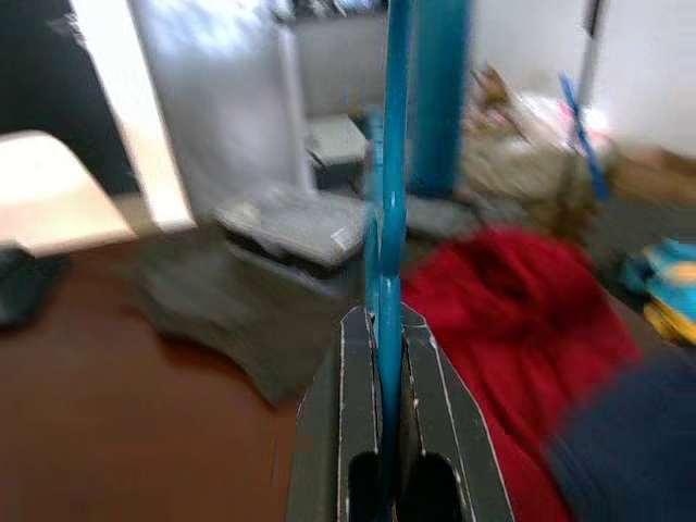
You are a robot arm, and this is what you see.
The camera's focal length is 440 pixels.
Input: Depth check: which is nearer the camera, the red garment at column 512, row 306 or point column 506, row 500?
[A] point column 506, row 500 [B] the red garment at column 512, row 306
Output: A
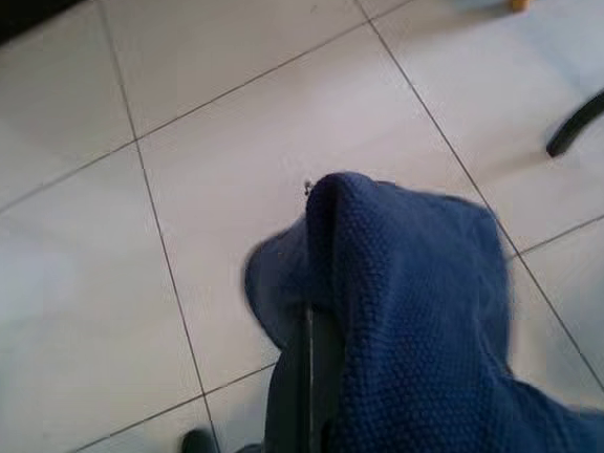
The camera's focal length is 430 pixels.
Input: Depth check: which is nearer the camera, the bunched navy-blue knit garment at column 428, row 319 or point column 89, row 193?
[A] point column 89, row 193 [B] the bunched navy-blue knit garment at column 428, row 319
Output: B
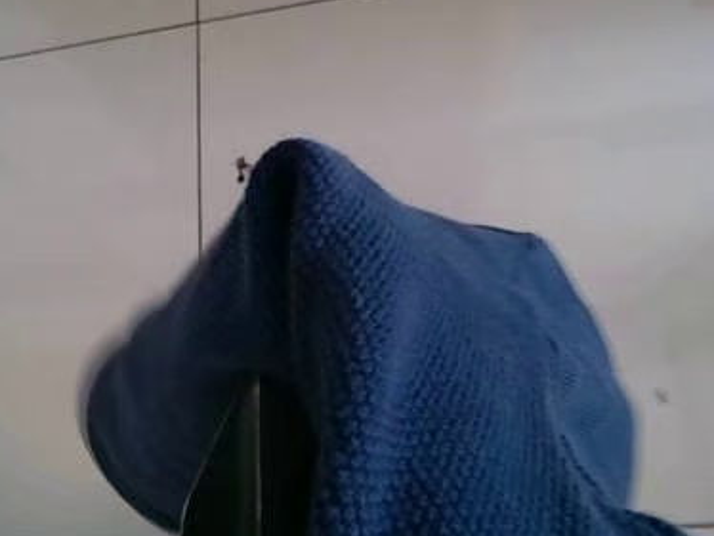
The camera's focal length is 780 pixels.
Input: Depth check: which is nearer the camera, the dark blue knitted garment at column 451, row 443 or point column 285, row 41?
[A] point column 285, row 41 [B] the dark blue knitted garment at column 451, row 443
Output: B
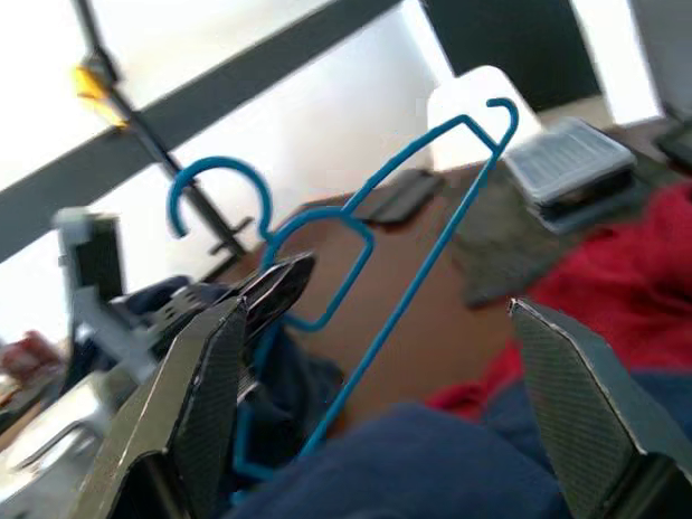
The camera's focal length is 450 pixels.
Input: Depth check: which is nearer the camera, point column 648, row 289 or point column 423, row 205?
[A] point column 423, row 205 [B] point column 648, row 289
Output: B
